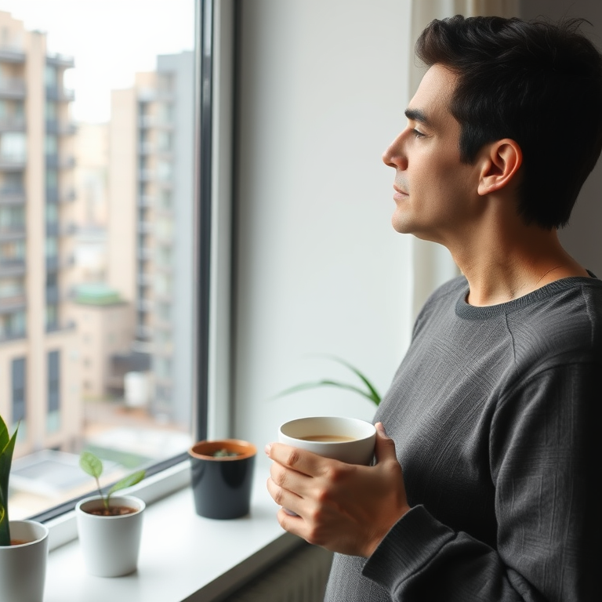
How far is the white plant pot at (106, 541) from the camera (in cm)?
132.9
